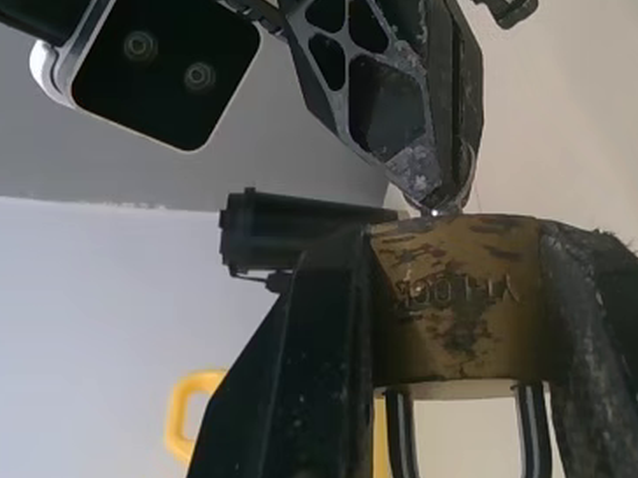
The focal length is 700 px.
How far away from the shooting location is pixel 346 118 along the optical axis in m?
0.121

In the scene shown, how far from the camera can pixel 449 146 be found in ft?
0.349

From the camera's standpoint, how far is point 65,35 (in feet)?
0.568

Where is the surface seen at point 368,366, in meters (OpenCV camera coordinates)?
(0.005, 0.014, 0.075)

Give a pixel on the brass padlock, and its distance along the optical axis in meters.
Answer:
[454, 316], 0.086 meters

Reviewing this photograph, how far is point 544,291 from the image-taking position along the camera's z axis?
85mm

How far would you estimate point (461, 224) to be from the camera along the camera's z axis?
0.299 ft

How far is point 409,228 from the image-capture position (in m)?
0.094

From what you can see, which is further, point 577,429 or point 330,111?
point 330,111

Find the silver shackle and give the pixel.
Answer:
(465,477)

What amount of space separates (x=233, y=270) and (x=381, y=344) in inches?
20.35

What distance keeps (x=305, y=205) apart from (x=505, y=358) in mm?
528

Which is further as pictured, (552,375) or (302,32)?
(302,32)

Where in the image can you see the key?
(440, 202)

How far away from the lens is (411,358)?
8.7 centimetres

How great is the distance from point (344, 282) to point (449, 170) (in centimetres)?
3.4

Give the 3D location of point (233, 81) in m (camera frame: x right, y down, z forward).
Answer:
(-0.022, -0.042, 0.185)

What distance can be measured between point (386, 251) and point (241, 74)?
0.106 metres

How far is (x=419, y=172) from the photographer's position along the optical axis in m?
0.108

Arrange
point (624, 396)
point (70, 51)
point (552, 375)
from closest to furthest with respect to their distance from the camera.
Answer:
1. point (624, 396)
2. point (552, 375)
3. point (70, 51)
